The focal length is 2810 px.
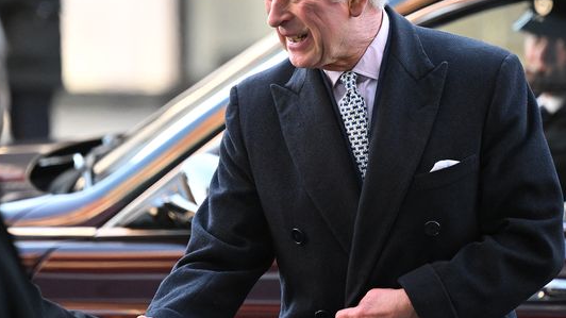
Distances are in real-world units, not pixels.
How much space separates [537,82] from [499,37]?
167 mm

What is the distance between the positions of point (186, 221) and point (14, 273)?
11.1 ft

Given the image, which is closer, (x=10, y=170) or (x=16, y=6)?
(x=10, y=170)

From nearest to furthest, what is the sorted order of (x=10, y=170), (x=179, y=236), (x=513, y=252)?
(x=513, y=252) → (x=179, y=236) → (x=10, y=170)

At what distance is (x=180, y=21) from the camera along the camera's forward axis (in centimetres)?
2379

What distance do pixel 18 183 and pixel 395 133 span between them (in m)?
3.19

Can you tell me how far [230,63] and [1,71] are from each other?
399 centimetres

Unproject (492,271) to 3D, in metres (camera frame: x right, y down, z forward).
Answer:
(0.39, 0.21, 5.23)

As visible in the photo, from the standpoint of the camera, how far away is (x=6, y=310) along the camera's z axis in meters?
3.46

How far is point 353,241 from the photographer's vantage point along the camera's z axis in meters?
5.40

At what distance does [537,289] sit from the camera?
5.37 metres

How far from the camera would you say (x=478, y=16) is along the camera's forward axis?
22.8ft

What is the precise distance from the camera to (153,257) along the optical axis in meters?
6.95

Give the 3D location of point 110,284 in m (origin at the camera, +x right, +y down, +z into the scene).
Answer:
(-0.43, 0.31, 6.95)

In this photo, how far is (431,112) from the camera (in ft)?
17.9

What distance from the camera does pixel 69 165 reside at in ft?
27.9

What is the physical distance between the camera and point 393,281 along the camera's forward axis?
5428 mm

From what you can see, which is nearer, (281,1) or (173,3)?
(281,1)

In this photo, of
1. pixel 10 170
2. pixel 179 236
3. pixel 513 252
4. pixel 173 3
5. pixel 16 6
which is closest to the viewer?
pixel 513 252

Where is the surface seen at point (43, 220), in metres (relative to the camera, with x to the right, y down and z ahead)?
(-0.62, 0.16, 7.20)

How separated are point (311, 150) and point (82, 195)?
5.82 feet

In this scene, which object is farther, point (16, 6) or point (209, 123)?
point (16, 6)

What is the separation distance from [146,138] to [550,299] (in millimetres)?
1652
